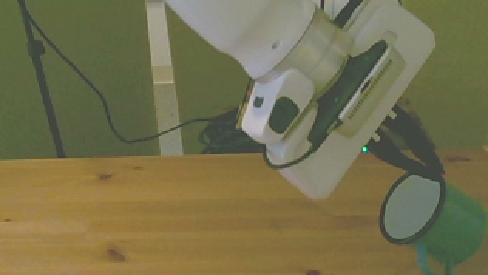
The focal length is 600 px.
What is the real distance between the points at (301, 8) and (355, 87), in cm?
9.6
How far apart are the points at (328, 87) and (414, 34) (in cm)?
10.4
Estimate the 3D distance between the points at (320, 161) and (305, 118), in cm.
4.8
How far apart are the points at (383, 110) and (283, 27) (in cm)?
13.7
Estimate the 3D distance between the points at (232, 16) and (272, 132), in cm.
10.5
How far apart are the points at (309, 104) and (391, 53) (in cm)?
9.6
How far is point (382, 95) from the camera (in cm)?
57.3
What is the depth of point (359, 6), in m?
0.564
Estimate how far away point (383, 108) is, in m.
0.578
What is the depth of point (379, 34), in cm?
56.2
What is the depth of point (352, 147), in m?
0.577
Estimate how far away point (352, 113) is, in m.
0.569
